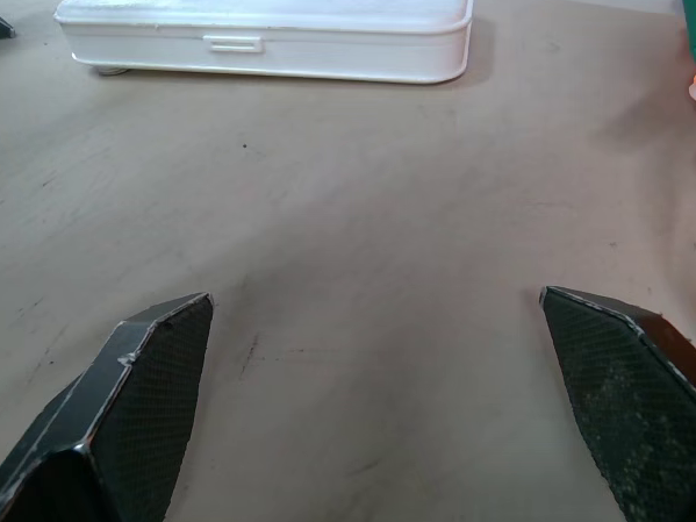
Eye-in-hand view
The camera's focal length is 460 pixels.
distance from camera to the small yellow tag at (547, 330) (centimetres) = Small yellow tag not visible.
camera range to the spot at (193, 307) (centimetres) = 8.8
the white box at (273, 23) camera depth (centimetres) = 17.5
